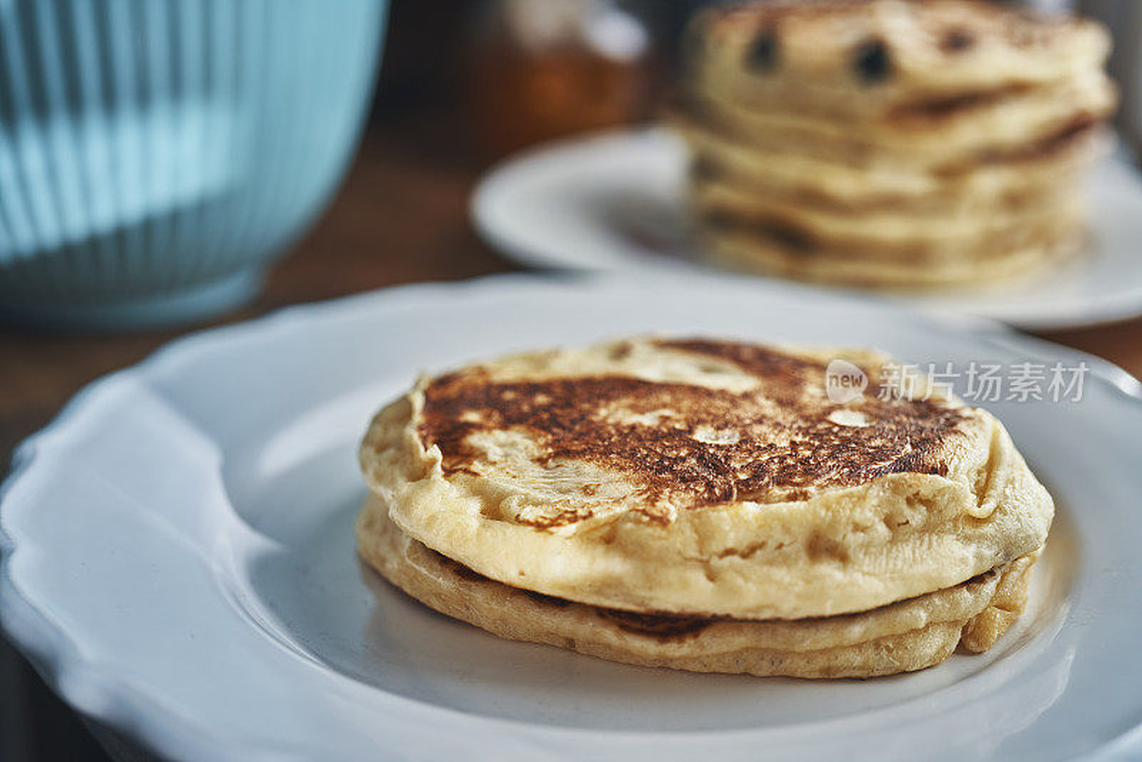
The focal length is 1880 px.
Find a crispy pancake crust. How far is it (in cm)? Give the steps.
Position in the image: (703, 483)
Edges: (366, 454), (1051, 505)
Size in the image = √((1051 − 366)² + (505 − 454)²) = 687 px
Physical size ≈ 11.3 cm
Distance from the camera = focal length × physical size ÷ size in the image = 1880 × 11.3 ÷ 687 = 30.9 cm
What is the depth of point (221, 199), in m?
0.434
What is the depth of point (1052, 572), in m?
0.326
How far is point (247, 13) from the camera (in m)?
0.415
